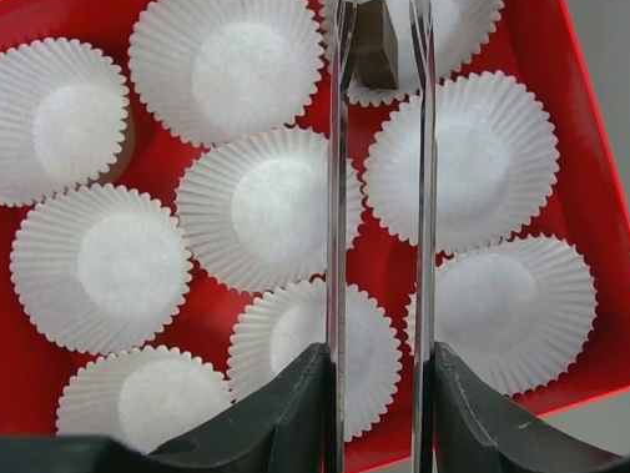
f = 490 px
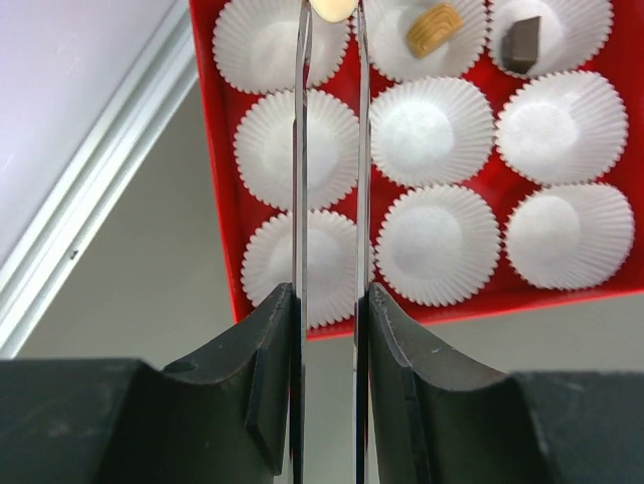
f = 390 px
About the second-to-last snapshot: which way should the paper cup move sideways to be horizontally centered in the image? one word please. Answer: right
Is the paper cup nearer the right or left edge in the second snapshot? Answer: right
